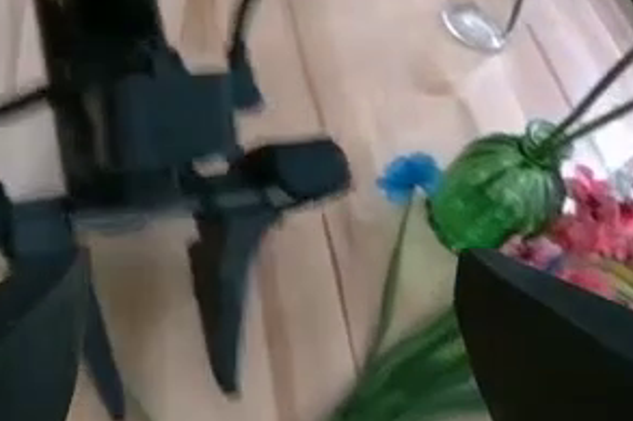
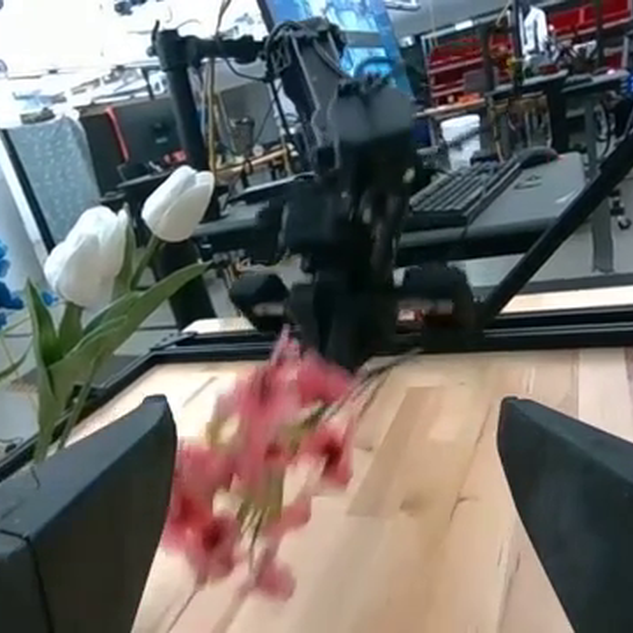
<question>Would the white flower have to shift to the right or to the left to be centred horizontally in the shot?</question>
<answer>right</answer>
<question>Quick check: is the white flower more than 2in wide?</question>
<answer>no</answer>
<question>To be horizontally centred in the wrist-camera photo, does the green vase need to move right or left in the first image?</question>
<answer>left</answer>
